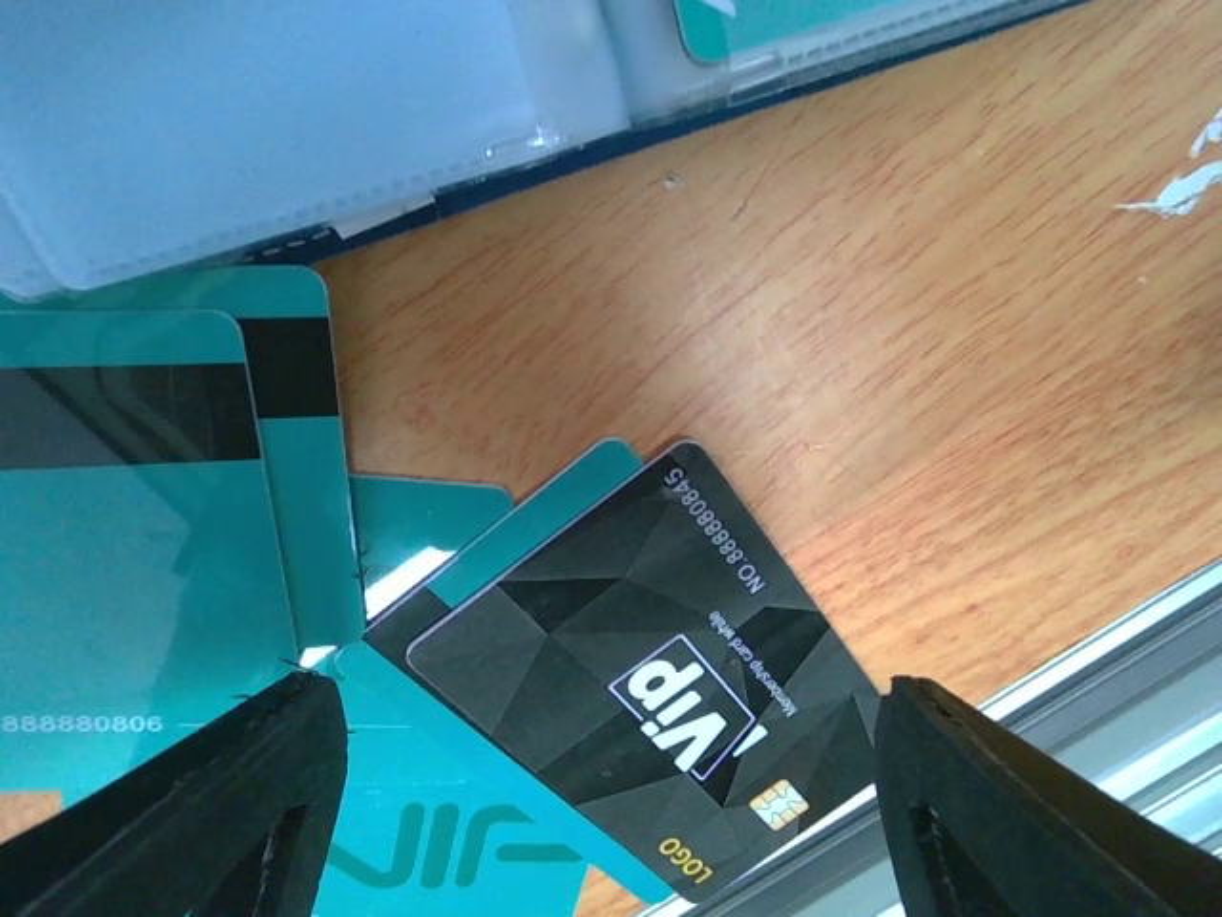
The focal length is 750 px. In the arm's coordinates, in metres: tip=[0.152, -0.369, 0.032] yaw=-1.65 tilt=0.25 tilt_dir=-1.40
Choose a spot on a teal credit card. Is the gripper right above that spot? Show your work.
Teal credit card: pixel (146, 616)
Where the gripper would land: (576, 620)
Offset right in the picture ~ -0.060 m
Offset up in the picture ~ 0.009 m
Picture right, in the arm's axes = (cos(yaw), sin(yaw)) = (cos(-1.65), sin(-1.65)) = (-0.079, -0.997)
Picture up, in the arm's axes = (-sin(yaw), cos(yaw)) = (0.997, -0.079)
Move = offset right * picture right + offset up * picture up = -0.060 * (-0.079, -0.997) + 0.009 * (0.997, -0.079) = (0.014, 0.059) m
Goal = tip + move = (0.152, -0.369) + (0.014, 0.059) = (0.166, -0.310) m
Length of the move = sqrt(0.014**2 + 0.059**2) = 0.061 m
Lined up (within 0.02 m)? 0.061 >= 0.02, so no
